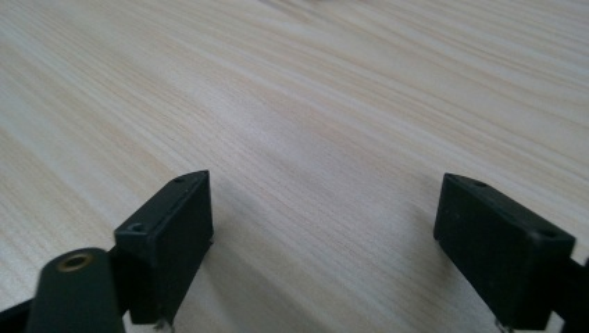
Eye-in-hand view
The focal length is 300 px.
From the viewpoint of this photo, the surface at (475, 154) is 11.9 cm away.
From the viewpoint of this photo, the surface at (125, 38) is 15.2 cm away.
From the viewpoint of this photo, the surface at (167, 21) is 15.9 cm away.
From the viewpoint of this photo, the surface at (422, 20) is 16.0 cm away.
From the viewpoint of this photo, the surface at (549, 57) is 14.5 cm away.
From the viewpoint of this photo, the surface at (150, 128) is 12.5 cm away.
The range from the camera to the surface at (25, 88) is 13.5 cm.
